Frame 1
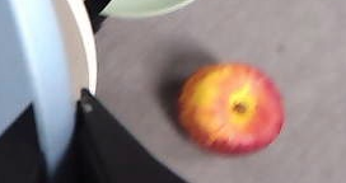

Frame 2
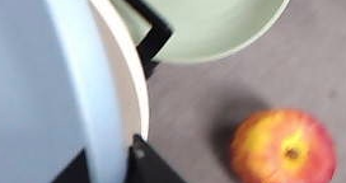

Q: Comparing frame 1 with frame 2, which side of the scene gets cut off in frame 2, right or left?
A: Right.
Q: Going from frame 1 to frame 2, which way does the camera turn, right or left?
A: Left.
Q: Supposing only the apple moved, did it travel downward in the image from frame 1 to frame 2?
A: Yes.
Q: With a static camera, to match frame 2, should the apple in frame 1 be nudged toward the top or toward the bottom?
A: Toward the bottom.
